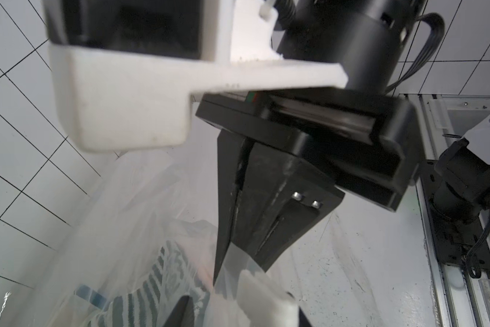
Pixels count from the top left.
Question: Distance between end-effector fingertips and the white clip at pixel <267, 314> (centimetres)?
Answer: 2.5 centimetres.

